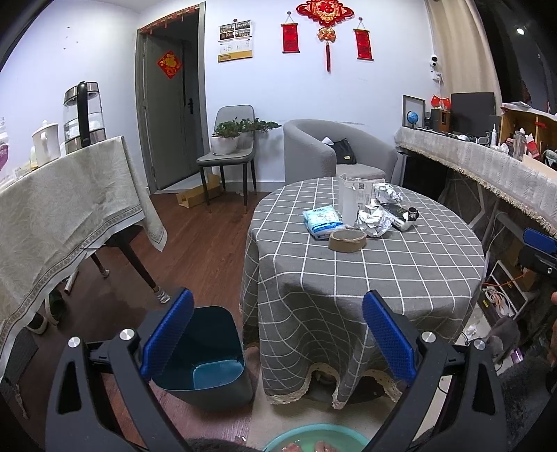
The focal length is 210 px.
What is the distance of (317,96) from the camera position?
1.513 m

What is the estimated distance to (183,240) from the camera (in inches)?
51.95

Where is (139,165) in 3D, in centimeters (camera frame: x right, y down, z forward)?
(-154.6, -73.0, 197.1)

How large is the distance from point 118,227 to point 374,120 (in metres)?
1.916

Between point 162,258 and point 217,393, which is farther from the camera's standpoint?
point 162,258

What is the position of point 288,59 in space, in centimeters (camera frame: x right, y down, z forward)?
(9.9, -143.6, 137.2)

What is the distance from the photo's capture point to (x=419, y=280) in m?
0.230

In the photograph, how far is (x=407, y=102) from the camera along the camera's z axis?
136.6 centimetres

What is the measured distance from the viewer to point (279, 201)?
461 millimetres

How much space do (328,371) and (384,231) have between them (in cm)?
30.2

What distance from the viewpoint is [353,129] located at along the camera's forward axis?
1.502 meters

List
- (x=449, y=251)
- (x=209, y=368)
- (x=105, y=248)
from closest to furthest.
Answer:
(x=449, y=251), (x=209, y=368), (x=105, y=248)

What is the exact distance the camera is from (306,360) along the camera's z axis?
0.341m

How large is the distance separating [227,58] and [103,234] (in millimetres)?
1791

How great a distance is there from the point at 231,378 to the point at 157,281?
664 mm

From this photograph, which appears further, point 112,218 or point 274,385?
point 112,218

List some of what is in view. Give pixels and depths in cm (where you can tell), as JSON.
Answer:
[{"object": "grey armchair", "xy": [331, 149], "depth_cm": 103.2}, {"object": "grey checked cloth", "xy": [383, 264], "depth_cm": 26.7}, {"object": "blue-white tissue pack", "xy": [321, 220], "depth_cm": 33.6}, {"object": "cloth-covered side table", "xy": [62, 216]}, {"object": "brown tape roll", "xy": [347, 240], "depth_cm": 28.9}, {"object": "dark bin", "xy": [205, 358], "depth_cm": 59.7}]

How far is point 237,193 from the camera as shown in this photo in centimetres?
200.3
